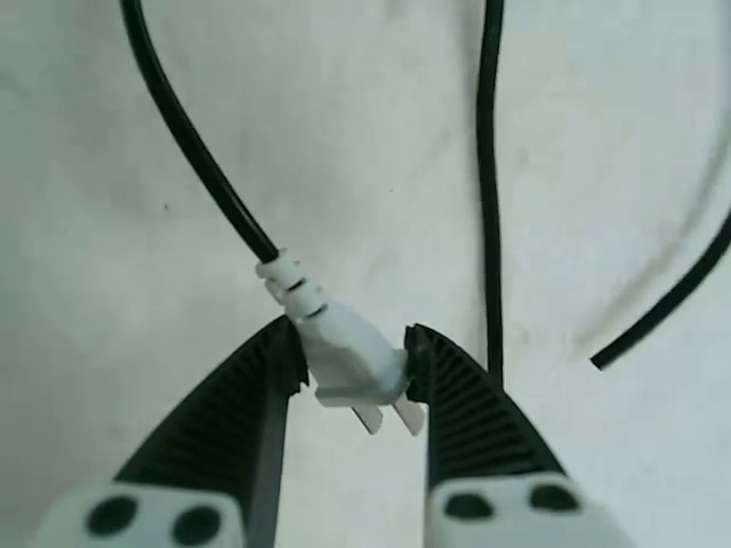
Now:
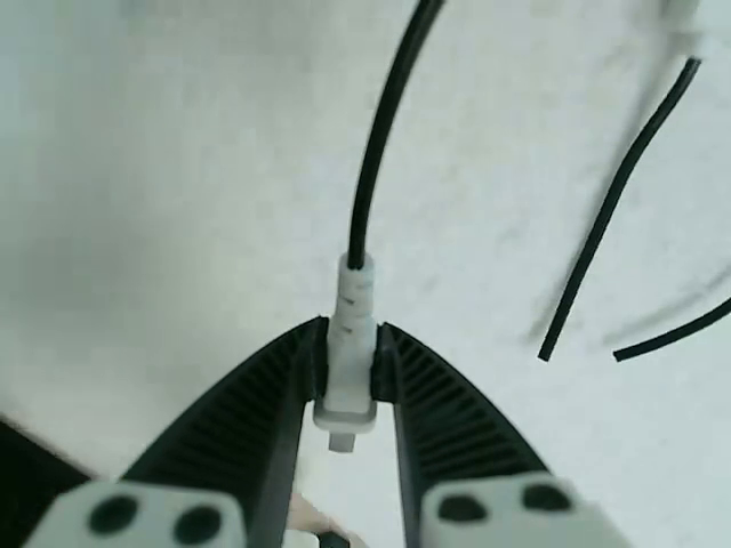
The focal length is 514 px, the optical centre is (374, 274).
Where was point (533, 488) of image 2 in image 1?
on the gripper
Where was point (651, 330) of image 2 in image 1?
[623, 318]
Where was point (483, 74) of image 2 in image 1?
[243, 104]
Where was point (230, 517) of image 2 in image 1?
on the gripper
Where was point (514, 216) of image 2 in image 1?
[372, 251]
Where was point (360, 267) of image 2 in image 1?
moved
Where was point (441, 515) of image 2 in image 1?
on the gripper
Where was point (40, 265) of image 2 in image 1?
out of view
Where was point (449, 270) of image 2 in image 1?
hidden
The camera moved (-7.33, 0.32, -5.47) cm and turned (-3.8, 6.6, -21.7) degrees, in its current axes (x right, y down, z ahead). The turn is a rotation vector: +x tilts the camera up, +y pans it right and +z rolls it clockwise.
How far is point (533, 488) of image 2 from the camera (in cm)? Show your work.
In image 1: it moves with the camera, so can't triangulate
Depth by eye ≈ 7.9 cm
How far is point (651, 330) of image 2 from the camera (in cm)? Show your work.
In image 1: (623, 318)
Lens distortion: small
Without the rotation = (623, 318) rotated by (3.8, -6.6, 21.7) degrees = (528, 357)
Shift in x = 528 - 651 = -123 px
Pixels from centre = 528 - 374 = 154 px
Depth = (focal length × move right - pixels from centre × move ahead) / shift = (514 × (-7.33) - 154 × (-5.47)) / (-123) = (-3767.62 - (-842.38)) / (-123) = -2925.24 / (-123) = 23.8 cm
